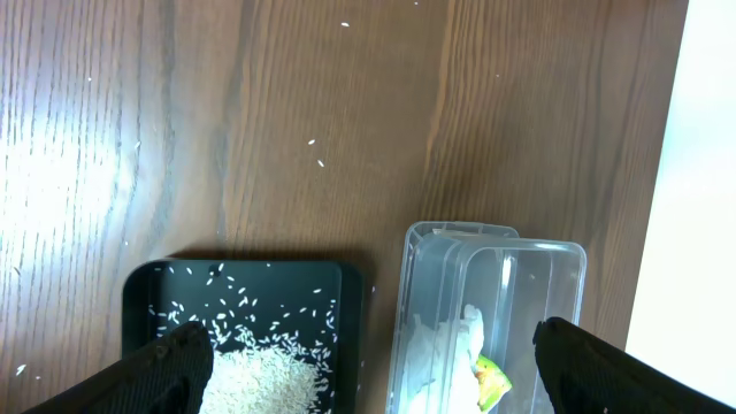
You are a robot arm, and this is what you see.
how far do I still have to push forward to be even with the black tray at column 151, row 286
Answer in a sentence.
Along where the gripper points, the separation between its tips and the black tray at column 151, row 286 is 18.0 centimeters.
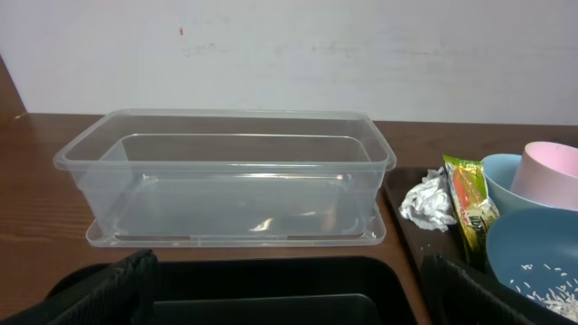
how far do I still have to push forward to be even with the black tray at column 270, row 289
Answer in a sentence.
Along where the gripper points, the separation between its tips and the black tray at column 270, row 289 is 11.5 centimeters.
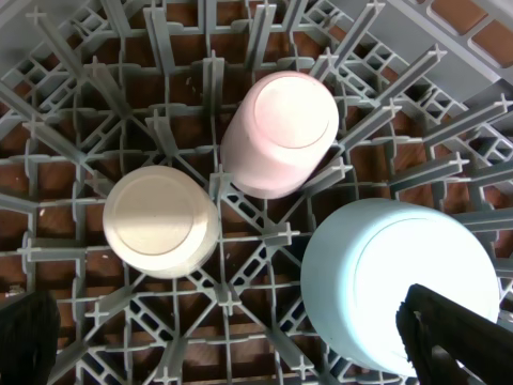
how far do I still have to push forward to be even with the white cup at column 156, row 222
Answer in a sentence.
Along where the gripper points, the separation between its tips and the white cup at column 156, row 222 is 9.1 centimeters.
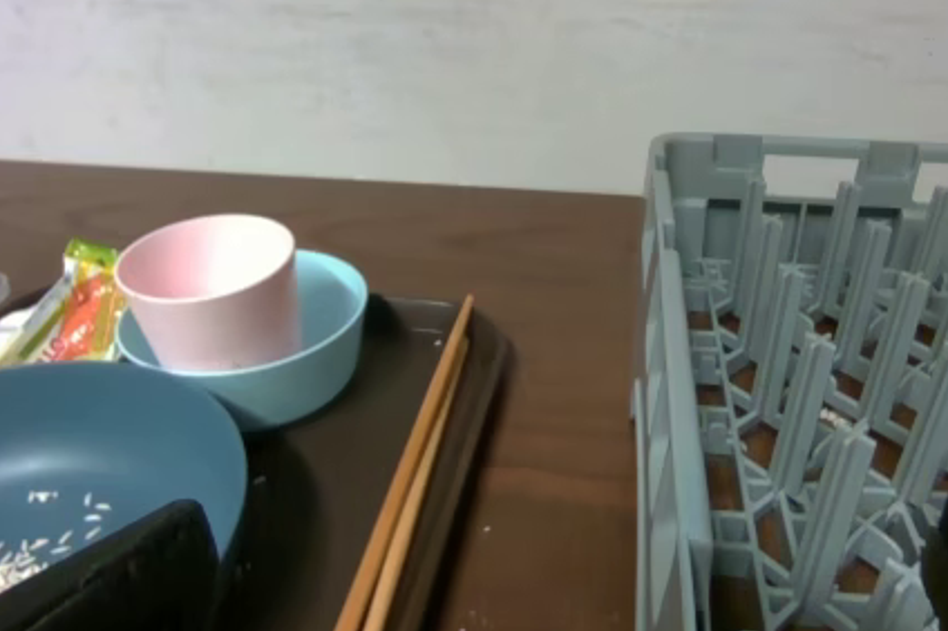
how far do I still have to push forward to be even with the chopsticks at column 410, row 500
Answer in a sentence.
Along where the gripper points, the separation between its tips and the chopsticks at column 410, row 500 is 17.2 centimeters.
